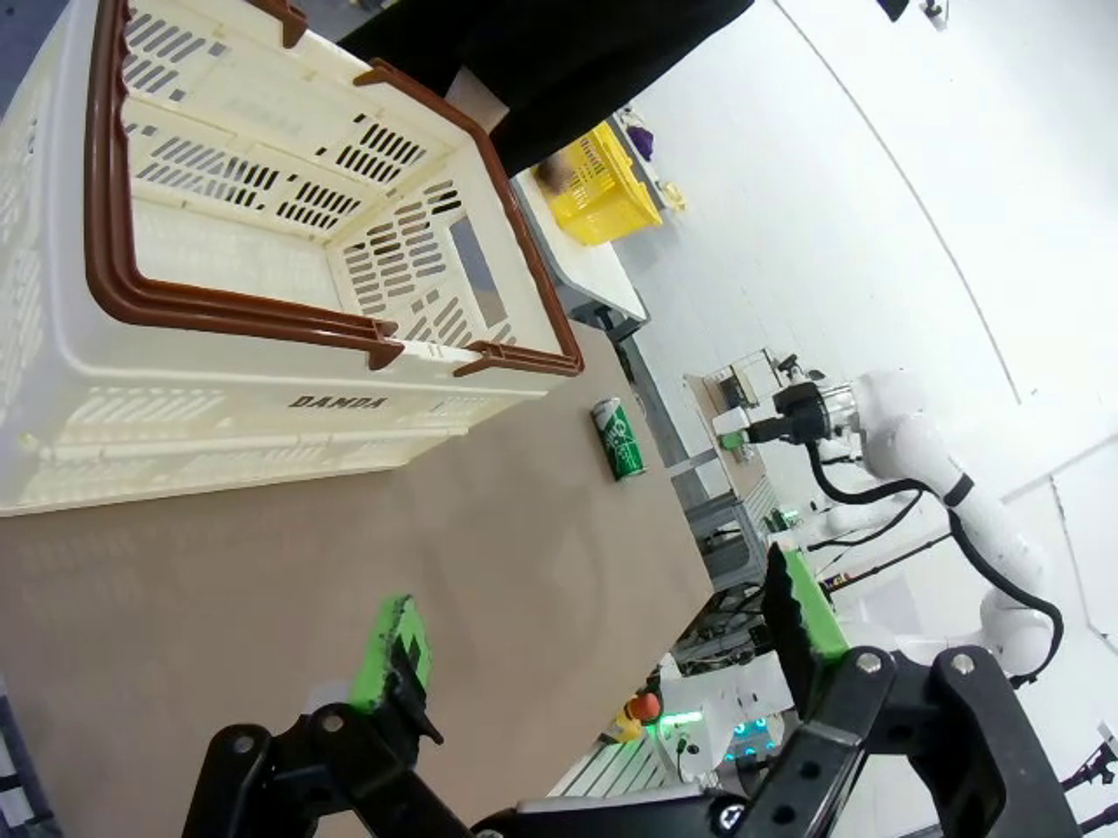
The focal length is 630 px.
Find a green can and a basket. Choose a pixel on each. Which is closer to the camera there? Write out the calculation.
Green can: pixel (615, 432), depth ≈ 102.7 cm
Basket: pixel (603, 205), depth ≈ 157.4 cm
Compare the depths: 102.7 < 157.4
Closer: green can
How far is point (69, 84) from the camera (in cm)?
15.8
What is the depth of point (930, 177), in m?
3.785
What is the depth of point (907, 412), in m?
0.864
